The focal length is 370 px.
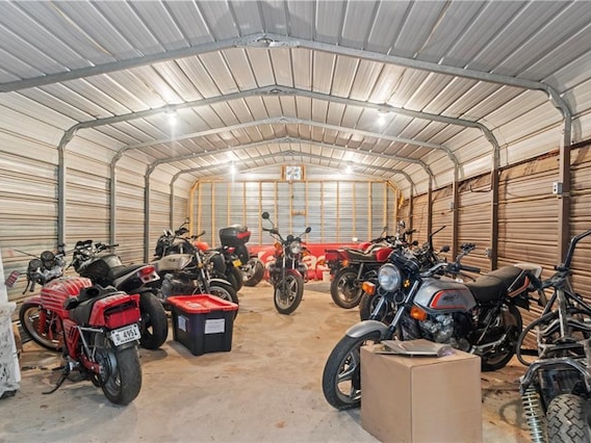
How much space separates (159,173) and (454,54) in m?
6.47

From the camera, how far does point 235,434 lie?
227 cm

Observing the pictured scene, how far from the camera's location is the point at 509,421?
2.43m

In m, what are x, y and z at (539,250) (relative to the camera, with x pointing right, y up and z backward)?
(2.59, -0.30, -3.96)

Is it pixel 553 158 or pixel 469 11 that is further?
pixel 553 158

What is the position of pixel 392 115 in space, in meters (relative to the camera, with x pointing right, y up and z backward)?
(1.41, 1.53, -5.40)

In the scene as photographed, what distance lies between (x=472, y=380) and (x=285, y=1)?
9.45 ft

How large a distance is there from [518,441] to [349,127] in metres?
5.05

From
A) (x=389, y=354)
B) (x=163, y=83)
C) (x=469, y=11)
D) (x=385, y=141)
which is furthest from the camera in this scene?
(x=385, y=141)

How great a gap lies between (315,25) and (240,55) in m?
1.02

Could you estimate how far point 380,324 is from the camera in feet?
8.36

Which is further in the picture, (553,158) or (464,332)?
(553,158)

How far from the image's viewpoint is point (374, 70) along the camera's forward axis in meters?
3.98

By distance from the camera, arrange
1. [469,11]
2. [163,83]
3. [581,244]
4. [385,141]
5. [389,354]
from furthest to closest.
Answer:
[385,141] > [163,83] > [581,244] > [469,11] > [389,354]

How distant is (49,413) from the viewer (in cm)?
251

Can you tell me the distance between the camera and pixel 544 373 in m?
2.05

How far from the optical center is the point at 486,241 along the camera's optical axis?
17.1 ft

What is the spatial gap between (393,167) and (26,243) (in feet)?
24.1

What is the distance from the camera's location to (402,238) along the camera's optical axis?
577 centimetres

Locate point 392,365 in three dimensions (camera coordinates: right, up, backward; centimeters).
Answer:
(54, -81, -209)

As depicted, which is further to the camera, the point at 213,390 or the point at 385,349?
the point at 213,390

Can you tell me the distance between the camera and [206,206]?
1026 cm

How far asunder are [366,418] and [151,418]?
1.39 m
